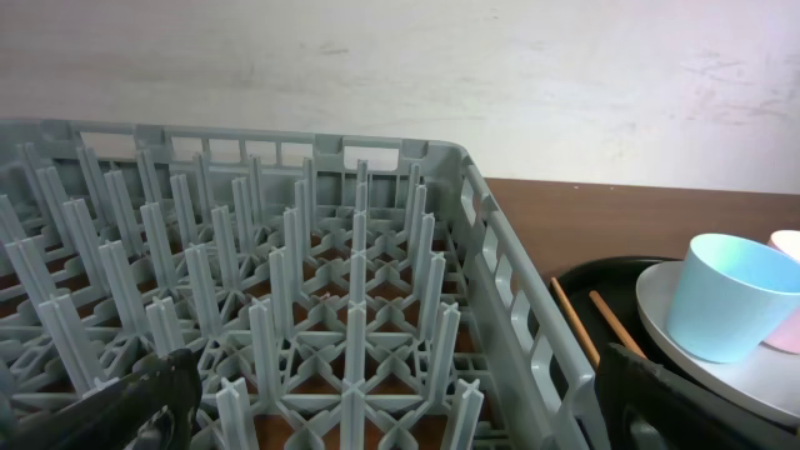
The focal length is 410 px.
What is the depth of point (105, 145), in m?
0.46
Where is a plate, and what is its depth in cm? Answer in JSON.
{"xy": [756, 381], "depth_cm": 31.3}
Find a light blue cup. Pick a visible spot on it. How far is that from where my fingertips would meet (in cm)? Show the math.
Where the fingertips would meet: at (396, 369), depth ~ 9.5 cm
Light blue cup: at (738, 293), depth ~ 28.5 cm
Forward = object depth - fingertip depth = 28.5 - 9.5 = 19.0 cm
Right of the fingertips ~ 24.0 cm
Down from the fingertips ~ 1.4 cm
Straight-line distance = sqrt(forward**2 + right**2 + down**2) = sqrt(19.0**2 + 24.0**2 + 1.4**2) = 30.6 cm
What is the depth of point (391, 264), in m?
0.38
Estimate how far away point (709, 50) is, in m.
0.56
